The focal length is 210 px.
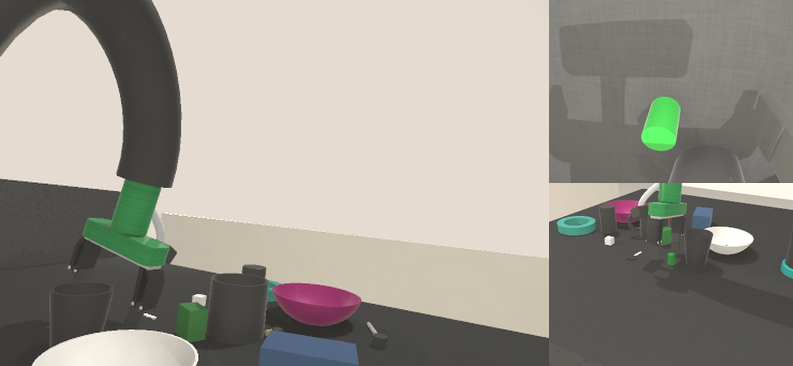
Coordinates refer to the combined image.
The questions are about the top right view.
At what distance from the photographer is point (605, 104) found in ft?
0.441

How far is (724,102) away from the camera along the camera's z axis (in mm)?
122

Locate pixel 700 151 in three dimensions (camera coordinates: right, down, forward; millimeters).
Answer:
(20, 40, 139)

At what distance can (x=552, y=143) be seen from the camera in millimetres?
169

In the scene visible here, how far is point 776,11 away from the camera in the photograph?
9.1cm

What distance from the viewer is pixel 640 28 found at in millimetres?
104

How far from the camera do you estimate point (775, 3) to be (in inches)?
3.49

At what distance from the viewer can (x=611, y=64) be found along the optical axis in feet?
0.385

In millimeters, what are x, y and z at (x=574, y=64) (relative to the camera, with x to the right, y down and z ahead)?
(-58, -16, 120)

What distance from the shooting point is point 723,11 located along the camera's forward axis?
0.095m
